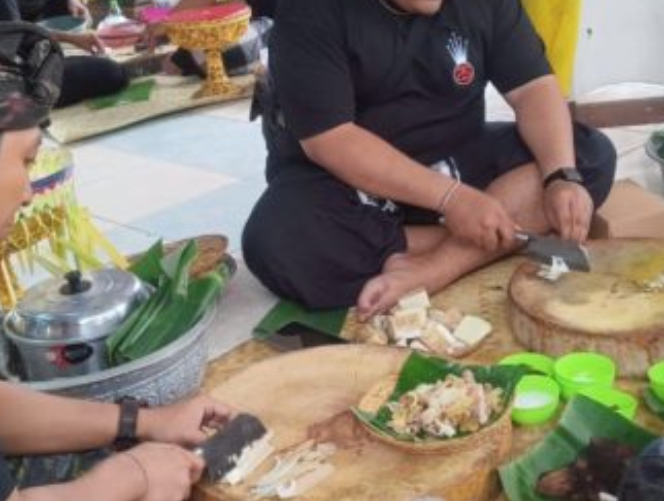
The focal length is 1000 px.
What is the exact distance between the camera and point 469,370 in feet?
6.53

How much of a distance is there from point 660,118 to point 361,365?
2.33 metres

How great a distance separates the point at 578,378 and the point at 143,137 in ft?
10.8

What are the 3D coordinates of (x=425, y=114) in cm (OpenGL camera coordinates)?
(26, 38, -281)

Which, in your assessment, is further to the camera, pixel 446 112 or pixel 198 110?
pixel 198 110

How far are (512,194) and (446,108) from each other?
1.01 ft

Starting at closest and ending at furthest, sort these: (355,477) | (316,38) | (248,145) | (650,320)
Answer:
(355,477), (650,320), (316,38), (248,145)

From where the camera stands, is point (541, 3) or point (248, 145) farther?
point (248, 145)

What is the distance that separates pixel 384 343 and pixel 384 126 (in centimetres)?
69

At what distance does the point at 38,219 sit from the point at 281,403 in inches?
42.8

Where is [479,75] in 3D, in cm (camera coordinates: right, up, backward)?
(42, 50, -285)

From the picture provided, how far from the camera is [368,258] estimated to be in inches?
109

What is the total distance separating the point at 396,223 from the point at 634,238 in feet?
2.15

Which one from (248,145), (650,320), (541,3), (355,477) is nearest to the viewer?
(355,477)

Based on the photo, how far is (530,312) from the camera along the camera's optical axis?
2241mm

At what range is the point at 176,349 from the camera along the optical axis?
205 cm

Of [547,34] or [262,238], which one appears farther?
[547,34]

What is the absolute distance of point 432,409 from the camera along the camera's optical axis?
185 cm

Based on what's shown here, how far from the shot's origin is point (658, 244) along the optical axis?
2.45 meters

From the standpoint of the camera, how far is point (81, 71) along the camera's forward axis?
542 centimetres

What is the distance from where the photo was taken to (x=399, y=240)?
281cm

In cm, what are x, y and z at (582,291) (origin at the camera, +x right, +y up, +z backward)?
(58, -10, -232)

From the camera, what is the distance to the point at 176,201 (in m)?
4.06
